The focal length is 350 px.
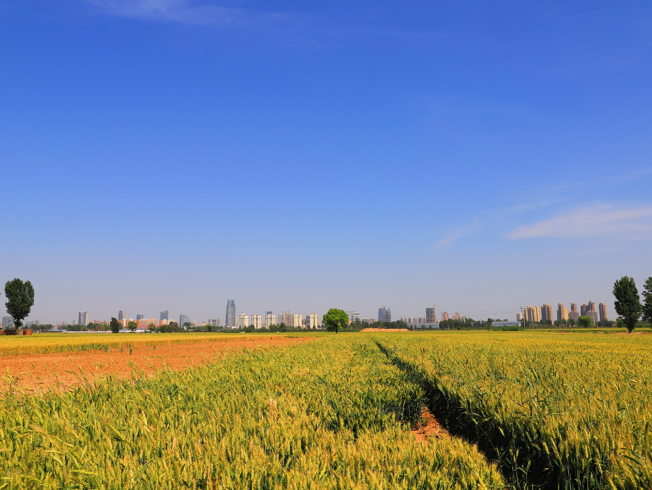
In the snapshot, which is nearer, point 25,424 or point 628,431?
point 628,431

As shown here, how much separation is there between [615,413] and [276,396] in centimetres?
421

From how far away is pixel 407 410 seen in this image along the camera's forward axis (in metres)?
6.69

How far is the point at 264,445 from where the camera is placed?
326 cm

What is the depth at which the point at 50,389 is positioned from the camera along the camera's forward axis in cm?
652

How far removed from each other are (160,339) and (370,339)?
26.4 m

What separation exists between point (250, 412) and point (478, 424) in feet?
11.6

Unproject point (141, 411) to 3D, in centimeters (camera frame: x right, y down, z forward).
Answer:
(-235, 213, 450)

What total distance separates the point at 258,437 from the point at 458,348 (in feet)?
40.9

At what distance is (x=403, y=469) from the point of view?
273 cm

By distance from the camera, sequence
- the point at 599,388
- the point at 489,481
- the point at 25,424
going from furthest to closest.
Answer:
1. the point at 599,388
2. the point at 25,424
3. the point at 489,481

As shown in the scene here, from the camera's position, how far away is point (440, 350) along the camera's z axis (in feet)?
43.8

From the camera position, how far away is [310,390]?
5820 millimetres

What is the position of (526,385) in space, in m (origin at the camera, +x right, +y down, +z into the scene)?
(3.36, 2.35, 5.89)

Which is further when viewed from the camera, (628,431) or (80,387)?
(80,387)

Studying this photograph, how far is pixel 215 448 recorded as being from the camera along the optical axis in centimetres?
300

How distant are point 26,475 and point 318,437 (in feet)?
7.45

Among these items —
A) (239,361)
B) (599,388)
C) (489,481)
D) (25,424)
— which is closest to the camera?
(489,481)

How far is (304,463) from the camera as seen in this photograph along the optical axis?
2662 millimetres

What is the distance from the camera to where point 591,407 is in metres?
4.18

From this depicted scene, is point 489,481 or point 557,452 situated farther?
point 557,452

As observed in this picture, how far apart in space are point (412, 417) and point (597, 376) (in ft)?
11.1

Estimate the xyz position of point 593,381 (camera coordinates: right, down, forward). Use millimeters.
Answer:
(4459, 2271, 5867)
